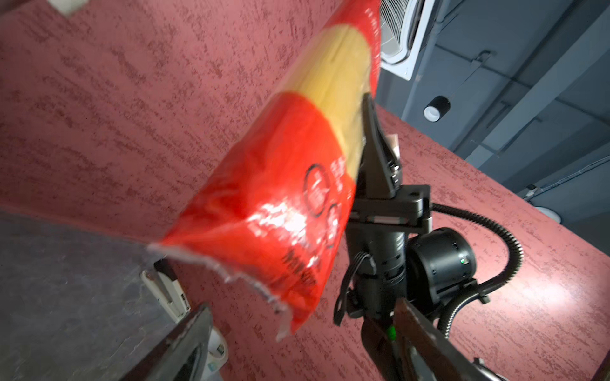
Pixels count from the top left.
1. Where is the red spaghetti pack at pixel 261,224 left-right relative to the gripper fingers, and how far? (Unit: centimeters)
It comes to 1.2 centimeters to the left.
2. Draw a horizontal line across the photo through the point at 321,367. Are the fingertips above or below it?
In the photo, the fingertips are above the point at 321,367.
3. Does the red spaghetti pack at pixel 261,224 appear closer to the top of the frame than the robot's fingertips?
Yes.
